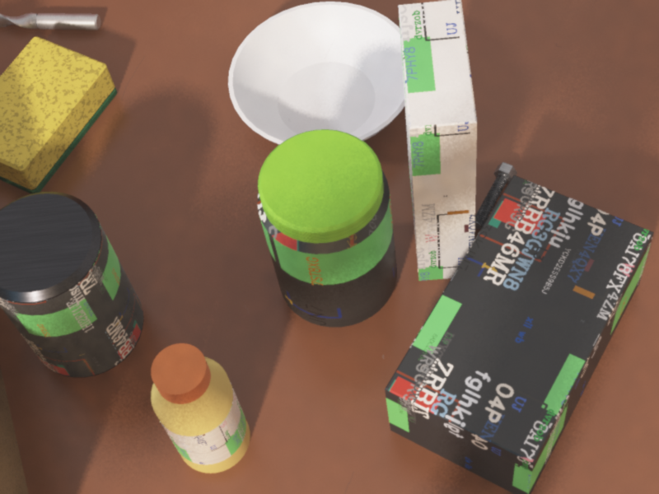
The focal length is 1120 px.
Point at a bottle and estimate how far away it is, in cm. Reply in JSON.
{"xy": [198, 408], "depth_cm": 60.9}
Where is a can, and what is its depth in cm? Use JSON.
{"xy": [66, 285], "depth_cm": 62.6}
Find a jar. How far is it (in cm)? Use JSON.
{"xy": [329, 226], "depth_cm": 61.8}
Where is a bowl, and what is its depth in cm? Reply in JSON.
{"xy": [319, 72], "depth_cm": 82.1}
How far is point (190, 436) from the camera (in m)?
0.62
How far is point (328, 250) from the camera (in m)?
0.63
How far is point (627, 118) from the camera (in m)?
0.78
